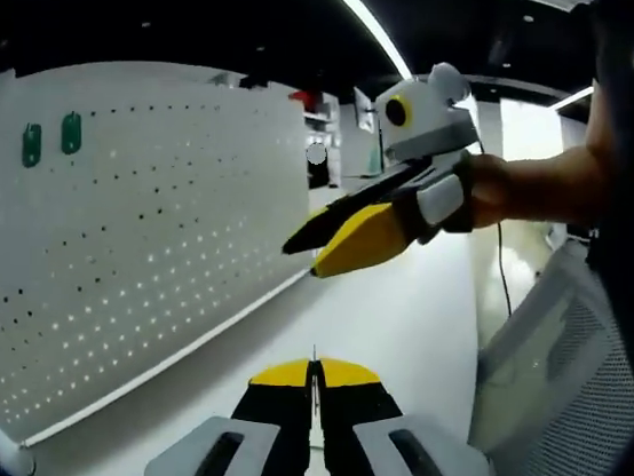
Estimate depth: the white table located at x=410, y=319. It may not be in the frame, in which case answer NOT_FOUND.
=> 35.1 cm
how far is the white pegboard mounting plate located at x=134, y=251 from the surface at x=371, y=240 in real life
It may not be in the frame, in which case answer NOT_FOUND.
=> 25.9 cm
